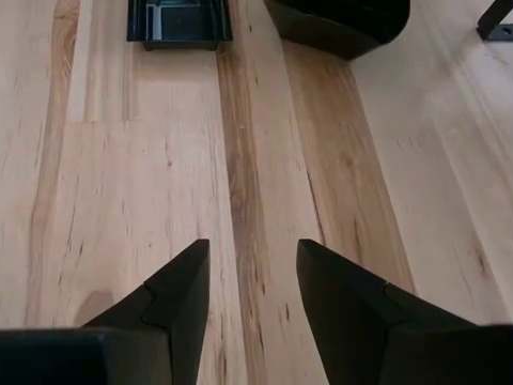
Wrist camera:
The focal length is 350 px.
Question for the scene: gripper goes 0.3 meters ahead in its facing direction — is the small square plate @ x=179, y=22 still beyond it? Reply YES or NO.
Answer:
NO.
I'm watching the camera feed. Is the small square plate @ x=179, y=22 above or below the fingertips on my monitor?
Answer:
Above.
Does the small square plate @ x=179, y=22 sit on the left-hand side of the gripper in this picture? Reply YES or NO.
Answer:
YES.
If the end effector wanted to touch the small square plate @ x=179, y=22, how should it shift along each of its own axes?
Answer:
0.041 meters to the left, 0.079 meters up, 0.148 meters forward.
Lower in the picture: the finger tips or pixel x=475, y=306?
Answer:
Pixel x=475, y=306.
